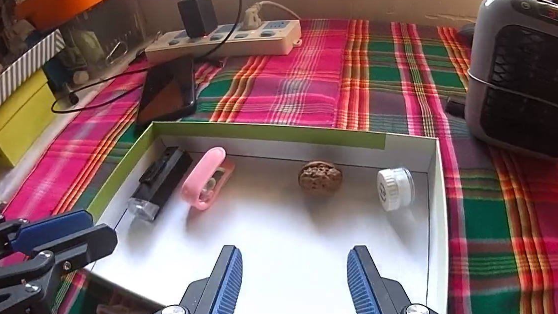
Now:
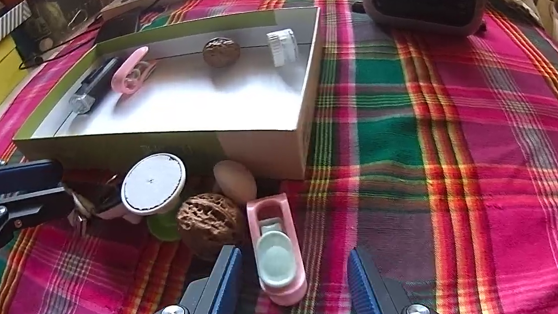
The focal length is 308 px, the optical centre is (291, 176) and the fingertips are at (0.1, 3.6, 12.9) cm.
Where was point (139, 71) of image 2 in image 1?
[214, 179]
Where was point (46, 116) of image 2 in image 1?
[100, 215]
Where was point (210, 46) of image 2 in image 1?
[310, 174]
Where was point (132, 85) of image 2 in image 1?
[207, 198]
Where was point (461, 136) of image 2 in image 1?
[552, 305]
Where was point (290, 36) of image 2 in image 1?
[407, 177]
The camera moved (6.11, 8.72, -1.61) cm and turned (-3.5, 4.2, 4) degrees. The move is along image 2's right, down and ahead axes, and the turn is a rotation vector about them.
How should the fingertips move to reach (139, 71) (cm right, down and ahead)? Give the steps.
In image 1: (214, 179)
Lens distortion: too large to triangulate
Depth ≈ 23.8 cm
Right of the camera ≈ -13.6 cm
Down from the camera ≈ -9.3 cm
Offset = (right, down, depth) - fingertips = (-13.6, -9.3, 23.8) - (0.1, 3.6, 12.9) = (-13.7, -12.9, 10.9) cm
Is that point where the fingertips would close? no
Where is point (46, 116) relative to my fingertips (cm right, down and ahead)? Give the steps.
In image 1: (100, 215)
Lens distortion: too large to triangulate
Depth ≈ 21.0 cm
Right of the camera ≈ -22.3 cm
Down from the camera ≈ -5.5 cm
Offset = (right, down, depth) - fingertips = (-22.3, -5.5, 21.0) - (0.1, 3.6, 12.9) = (-22.4, -9.1, 8.1) cm
Is that point where the fingertips would close? no
